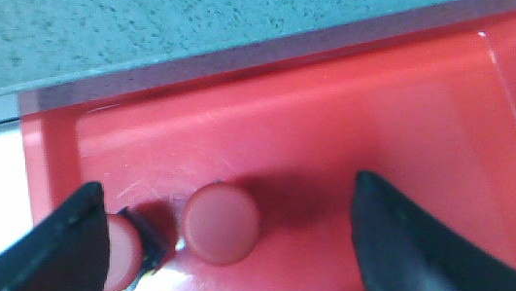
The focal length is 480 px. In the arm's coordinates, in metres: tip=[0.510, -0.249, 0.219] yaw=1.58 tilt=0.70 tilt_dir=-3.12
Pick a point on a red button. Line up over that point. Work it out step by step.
Red button: pixel (222, 225)
Where the gripper would land: (240, 234)
Gap right in the picture ≈ -0.009 m
Gap up in the picture ≈ 0.004 m
Picture right, in the arm's axes = (cos(yaw), sin(yaw)) = (cos(1.58), sin(1.58)) = (-0.009, 1.000)
Picture up, in the arm's axes = (-sin(yaw), cos(yaw)) = (-1.000, -0.009)
Move = gap right × picture right + gap up × picture up = -0.009 × (-0.009, 1.000) + 0.004 × (-1.000, -0.009) = (-0.004, -0.009) m
New position = tip + move = (0.510, -0.249) + (-0.004, -0.009) = (0.506, -0.258) m
Length of the move = √((-0.004)² + (-0.009)²) = 0.010 m
Already lined up (within 0.02 m)? 0.010 < 0.02, so yes
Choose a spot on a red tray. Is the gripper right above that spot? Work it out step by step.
Red tray: pixel (383, 115)
Where the gripper would land: (240, 234)
Gap right in the picture ≈ 0.095 m
Gap up in the picture ≈ 0.075 m
Picture right, in the arm's axes = (cos(yaw), sin(yaw)) = (cos(1.58), sin(1.58)) = (-0.009, 1.000)
Picture up, in the arm's axes = (-sin(yaw), cos(yaw)) = (-1.000, -0.009)
Move = gap right × picture right + gap up × picture up = 0.095 × (-0.009, 1.000) + 0.075 × (-1.000, -0.009) = (-0.076, 0.094) m
New position = tip + move = (0.510, -0.249) + (-0.076, 0.094) = (0.434, -0.155) m
Length of the move = √((-0.076)² + 0.094²) = 0.121 m
Lined up (within 0.02 m)? 0.121 ≥ 0.02, so no
